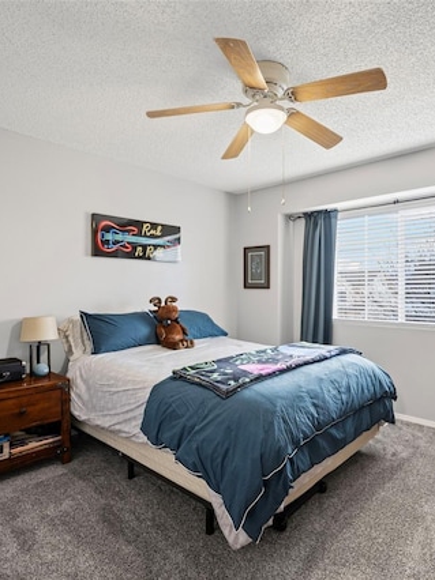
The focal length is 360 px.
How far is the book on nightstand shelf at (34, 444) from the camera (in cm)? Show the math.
Opposite edges: (9, 449), (60, 435)
Physical span ≈ 37.8 cm
Span in pixels = √((60 - 9)² + (449 - 435)²) = 53 px
Depth = focal length · physical span / span in pixels = 360 · 37.8 / 53 = 256.8 cm
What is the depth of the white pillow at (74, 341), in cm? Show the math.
Opposite edges: (67, 317), (81, 356)
Physical span ≈ 35.8 cm
Span in pixels = √((81 - 67)² + (356 - 317)²) = 41 px
Depth = focal length · physical span / span in pixels = 360 · 35.8 / 41 = 314.3 cm
